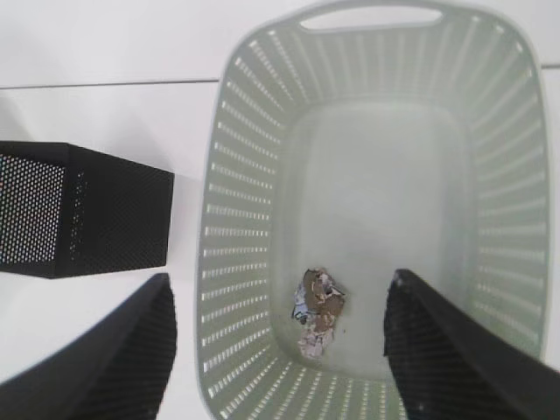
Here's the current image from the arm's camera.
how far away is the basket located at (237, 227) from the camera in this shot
10.0 in
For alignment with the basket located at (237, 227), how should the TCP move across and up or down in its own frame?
0.8 in to the left, 2.0 in down
